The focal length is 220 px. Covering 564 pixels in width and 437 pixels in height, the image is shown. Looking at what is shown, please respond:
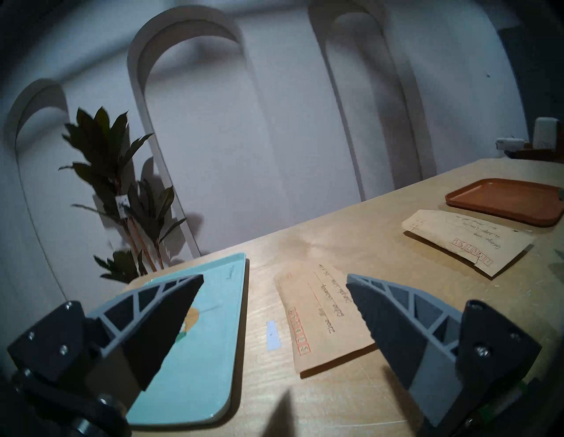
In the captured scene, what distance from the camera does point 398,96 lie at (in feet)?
5.695

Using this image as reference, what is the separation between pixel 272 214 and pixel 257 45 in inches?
47.11

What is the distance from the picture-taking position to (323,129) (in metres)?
1.467

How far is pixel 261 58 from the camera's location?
1312 mm

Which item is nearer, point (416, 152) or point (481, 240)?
point (481, 240)

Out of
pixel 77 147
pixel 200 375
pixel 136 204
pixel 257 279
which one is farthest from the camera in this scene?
pixel 136 204

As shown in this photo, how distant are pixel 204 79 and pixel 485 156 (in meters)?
2.728

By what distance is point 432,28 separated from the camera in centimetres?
150.1

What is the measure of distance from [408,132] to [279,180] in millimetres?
1273

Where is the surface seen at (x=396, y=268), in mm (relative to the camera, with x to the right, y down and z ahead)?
(154, 66, 268)

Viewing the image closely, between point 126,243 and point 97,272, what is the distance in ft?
1.571

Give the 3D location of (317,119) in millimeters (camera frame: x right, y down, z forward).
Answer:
(273, -679, 1449)

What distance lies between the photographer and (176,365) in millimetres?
209

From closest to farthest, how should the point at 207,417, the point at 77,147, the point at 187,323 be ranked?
the point at 207,417
the point at 187,323
the point at 77,147

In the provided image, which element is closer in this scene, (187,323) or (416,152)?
(187,323)

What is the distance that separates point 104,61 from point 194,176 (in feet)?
3.287

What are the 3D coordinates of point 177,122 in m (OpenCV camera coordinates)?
(-0.722, -0.678, 1.454)

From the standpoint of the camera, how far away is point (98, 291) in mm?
1485

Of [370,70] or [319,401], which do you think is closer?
[319,401]

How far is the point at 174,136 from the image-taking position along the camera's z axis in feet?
4.812

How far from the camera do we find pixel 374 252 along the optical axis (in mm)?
322

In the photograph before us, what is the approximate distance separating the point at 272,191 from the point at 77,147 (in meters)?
1.250

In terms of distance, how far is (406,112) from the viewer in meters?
1.774
